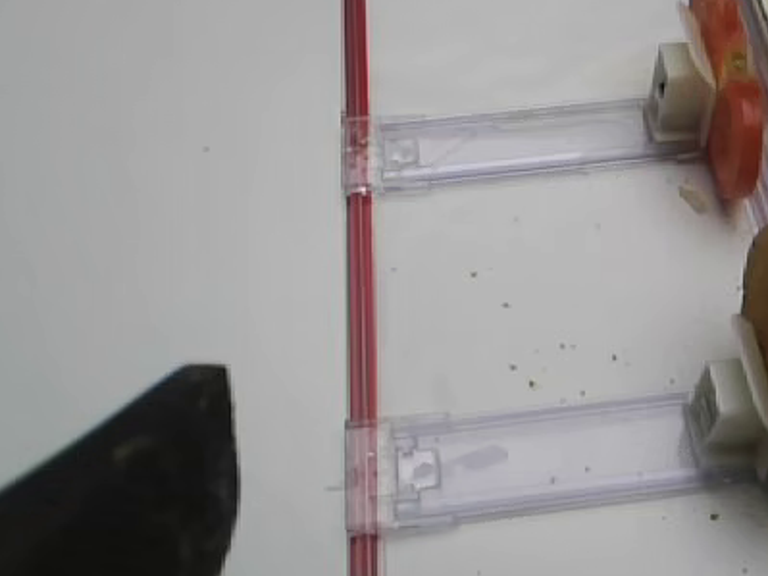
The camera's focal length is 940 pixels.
Seen from the camera, the tomato slice at (x=736, y=126) lies at a depth of 348 millimetres.
I need to move sideways to line up with the tomato slice at (x=736, y=126), and the move is 85 millimetres right.
